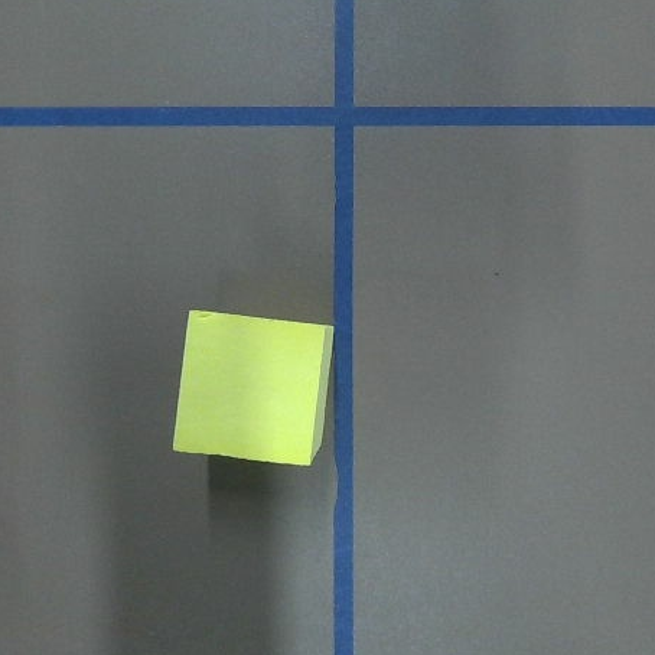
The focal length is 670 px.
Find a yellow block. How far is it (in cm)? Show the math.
Position in the image: (254, 372)
Endpoints: (245, 457), (261, 319)
Size in the image = sqrt((261 - 245)^2 + (457 - 319)^2) = 139 px
Real size ≈ 6.0 cm
Depth = focal length * real size / size in the image = 670 * 6.0 / 139 = 28.9 cm
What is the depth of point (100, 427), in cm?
35.0
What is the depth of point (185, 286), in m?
0.351
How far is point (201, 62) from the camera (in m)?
0.352
